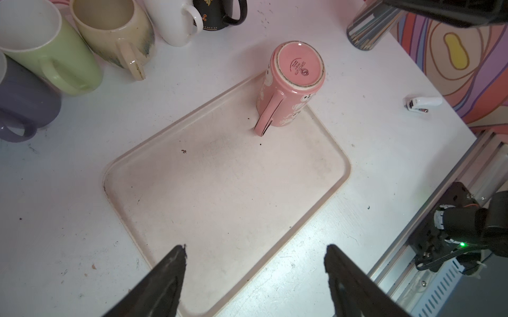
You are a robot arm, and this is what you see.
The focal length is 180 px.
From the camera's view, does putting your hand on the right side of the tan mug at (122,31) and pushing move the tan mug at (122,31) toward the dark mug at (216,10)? no
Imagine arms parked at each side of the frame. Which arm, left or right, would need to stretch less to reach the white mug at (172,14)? left
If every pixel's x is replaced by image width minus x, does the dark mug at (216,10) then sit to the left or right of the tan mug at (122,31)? left
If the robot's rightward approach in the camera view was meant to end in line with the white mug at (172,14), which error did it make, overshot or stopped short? overshot
